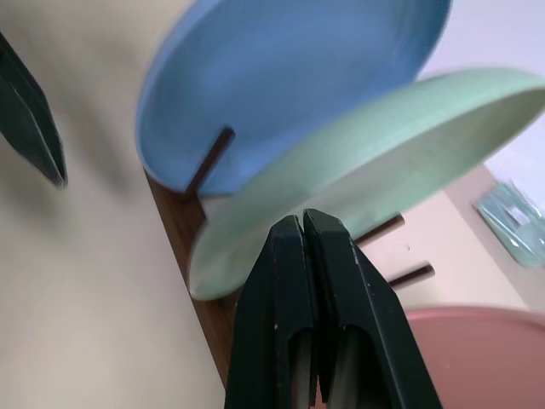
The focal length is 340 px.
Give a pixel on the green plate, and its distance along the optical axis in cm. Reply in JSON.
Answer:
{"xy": [358, 145], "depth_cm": 9.1}

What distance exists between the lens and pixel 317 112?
0.769ft

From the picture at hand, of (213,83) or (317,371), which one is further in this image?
(213,83)

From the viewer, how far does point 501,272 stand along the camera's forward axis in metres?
0.47

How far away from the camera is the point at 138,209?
0.807 ft

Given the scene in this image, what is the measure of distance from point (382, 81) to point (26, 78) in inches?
7.99

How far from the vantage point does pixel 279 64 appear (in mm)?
186

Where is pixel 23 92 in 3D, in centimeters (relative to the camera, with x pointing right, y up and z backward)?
(-9.2, 4.2, -12.5)

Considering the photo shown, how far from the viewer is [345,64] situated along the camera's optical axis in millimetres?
210

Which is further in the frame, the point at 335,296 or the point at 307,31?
the point at 307,31

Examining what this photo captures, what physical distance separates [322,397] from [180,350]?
6.98 inches

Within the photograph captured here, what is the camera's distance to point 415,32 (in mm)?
203

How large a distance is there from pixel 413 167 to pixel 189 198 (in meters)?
0.15

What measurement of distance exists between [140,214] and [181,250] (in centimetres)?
4.3

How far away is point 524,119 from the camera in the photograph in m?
0.15

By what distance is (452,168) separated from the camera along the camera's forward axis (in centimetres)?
19.3

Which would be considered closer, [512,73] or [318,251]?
[318,251]

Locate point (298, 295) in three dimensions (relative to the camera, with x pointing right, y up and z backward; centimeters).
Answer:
(0.6, -1.7, -6.3)
